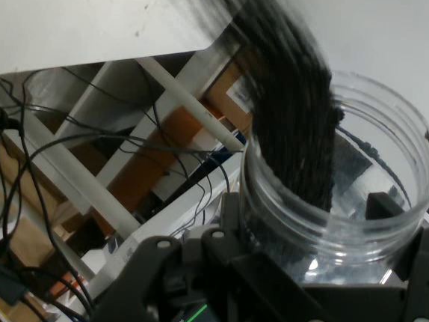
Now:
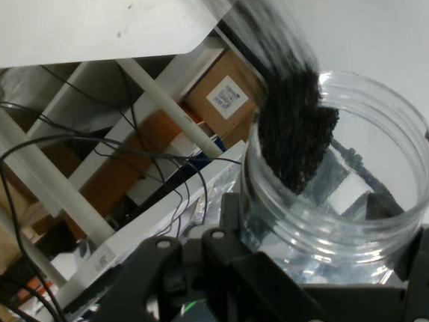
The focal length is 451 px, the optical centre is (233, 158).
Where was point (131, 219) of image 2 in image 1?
[155, 213]
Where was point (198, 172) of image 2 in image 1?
[220, 166]
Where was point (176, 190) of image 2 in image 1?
[199, 184]
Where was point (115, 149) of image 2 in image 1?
[139, 146]
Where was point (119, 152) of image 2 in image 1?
[144, 148]
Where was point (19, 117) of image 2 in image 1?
[46, 119]
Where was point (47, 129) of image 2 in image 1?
[74, 129]
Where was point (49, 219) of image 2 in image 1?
[79, 217]
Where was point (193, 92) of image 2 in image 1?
[213, 88]
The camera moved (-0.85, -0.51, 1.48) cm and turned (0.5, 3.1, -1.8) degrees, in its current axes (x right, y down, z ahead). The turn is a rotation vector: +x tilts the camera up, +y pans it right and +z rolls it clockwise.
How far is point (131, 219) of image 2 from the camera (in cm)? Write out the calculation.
Same point in image 1: (155, 213)
Lens distortion: small
Without the rotation = (155, 213) rotated by (-0.5, -3.1, 1.8) degrees = (128, 215)
Disparity in y = 215 - 219 = -4 px, too small to triangulate
Depth ≈ 144.5 cm
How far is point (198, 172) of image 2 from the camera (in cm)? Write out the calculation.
Same point in image 1: (220, 166)
Lens distortion: small
Without the rotation = (220, 166) rotated by (-0.5, -3.1, 1.8) degrees = (195, 169)
Disparity in x = 195 - 198 = -3 px, too small to triangulate
Depth ≈ 98.4 cm
